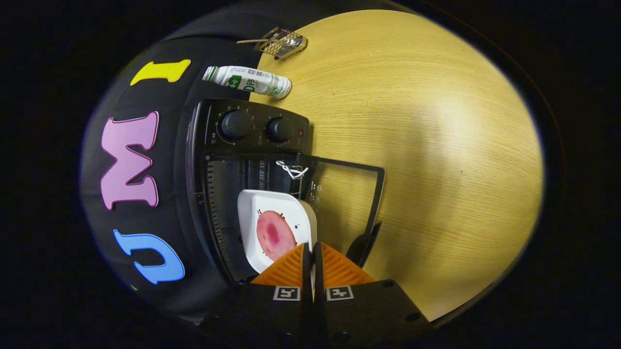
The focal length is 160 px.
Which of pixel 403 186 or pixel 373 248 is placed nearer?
pixel 403 186

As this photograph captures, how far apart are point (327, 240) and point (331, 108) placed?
0.266 m

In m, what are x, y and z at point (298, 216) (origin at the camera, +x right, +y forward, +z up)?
(-0.017, 0.160, -0.043)

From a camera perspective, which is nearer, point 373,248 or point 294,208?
point 294,208

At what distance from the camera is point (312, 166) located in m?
0.231

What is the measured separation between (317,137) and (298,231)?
0.183 metres

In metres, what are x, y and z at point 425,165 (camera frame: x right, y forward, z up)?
(0.143, 0.169, 0.023)

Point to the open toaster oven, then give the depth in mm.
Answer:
(252, 145), 175 mm

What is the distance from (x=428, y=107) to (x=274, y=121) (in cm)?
20.8

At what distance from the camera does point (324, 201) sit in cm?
26.7

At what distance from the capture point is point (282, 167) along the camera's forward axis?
0.229m

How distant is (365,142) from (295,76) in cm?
24.2

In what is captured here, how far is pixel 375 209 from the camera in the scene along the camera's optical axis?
208mm

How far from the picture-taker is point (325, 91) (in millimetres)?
241

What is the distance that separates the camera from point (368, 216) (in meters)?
0.224

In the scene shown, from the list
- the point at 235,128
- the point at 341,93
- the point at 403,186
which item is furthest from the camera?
the point at 341,93

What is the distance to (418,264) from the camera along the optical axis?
0.176 meters

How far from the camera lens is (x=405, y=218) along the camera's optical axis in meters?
0.192
